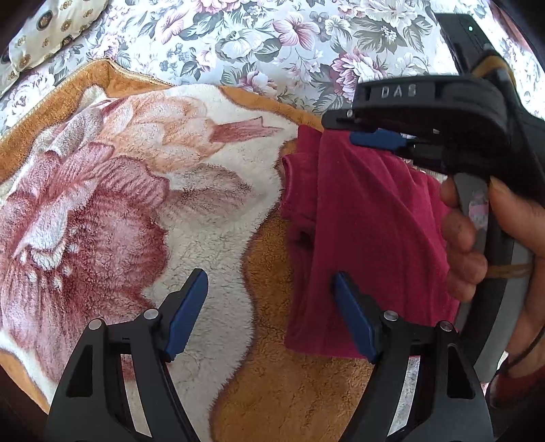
Can you tell me whether point column 255, row 182 or point column 148, row 213 is closer to the camera? Reply in plain English.
=> The closer one is point column 148, row 213.
I'd like to know the distance between point column 308, row 209 and point column 148, row 213. Reply in plain English.
=> They're about 121 mm apart.
Let me know the depth of point column 222, row 143. Reply in plain English.
=> Roughly 200 mm from the viewpoint.
please estimate depth for point column 226, row 369
Reply in plain English.
=> Roughly 107 mm.
distance point column 226, row 369 and point column 223, row 396
Reply in plain English.
=> About 21 mm, straight-line.
